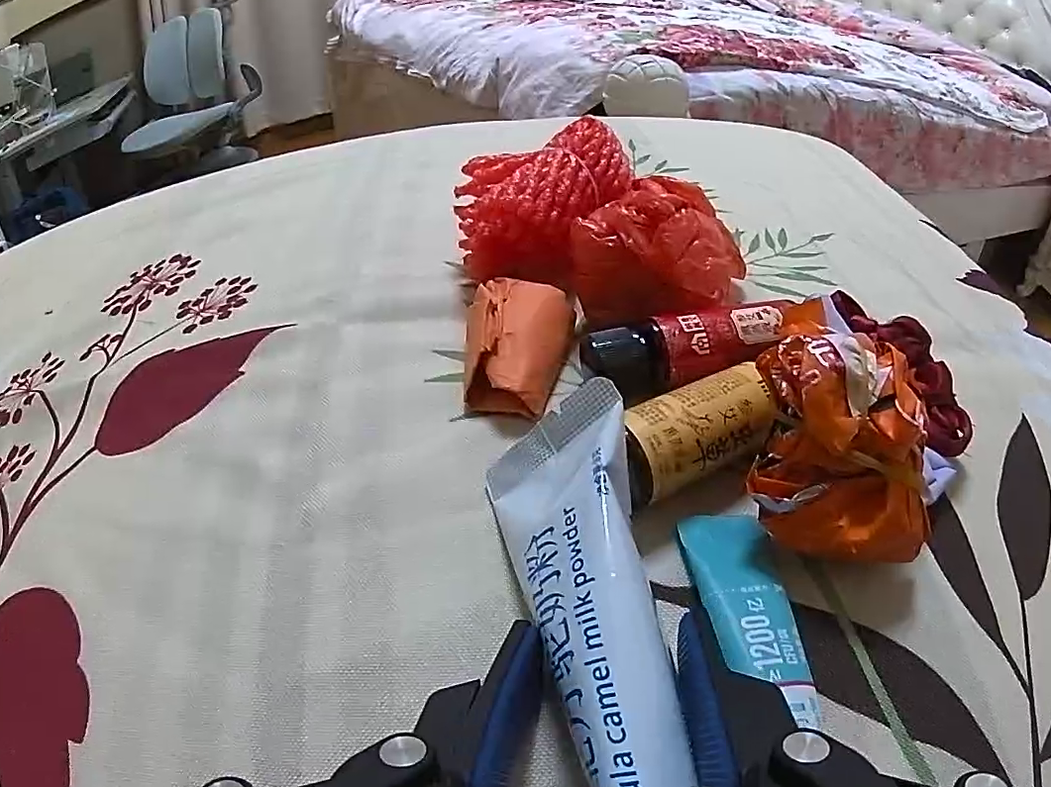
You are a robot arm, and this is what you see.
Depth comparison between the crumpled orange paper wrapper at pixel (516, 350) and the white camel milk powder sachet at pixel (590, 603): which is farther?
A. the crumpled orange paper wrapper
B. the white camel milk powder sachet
A.
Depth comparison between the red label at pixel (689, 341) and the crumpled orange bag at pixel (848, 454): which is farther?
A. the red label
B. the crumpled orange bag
A.
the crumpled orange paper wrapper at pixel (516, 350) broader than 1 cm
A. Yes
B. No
A.
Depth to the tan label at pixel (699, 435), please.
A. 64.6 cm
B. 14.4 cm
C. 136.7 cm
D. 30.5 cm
B.
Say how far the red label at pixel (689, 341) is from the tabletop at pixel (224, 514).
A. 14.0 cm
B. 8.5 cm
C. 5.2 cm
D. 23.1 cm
A.
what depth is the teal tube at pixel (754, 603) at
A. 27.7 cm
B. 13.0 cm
B.
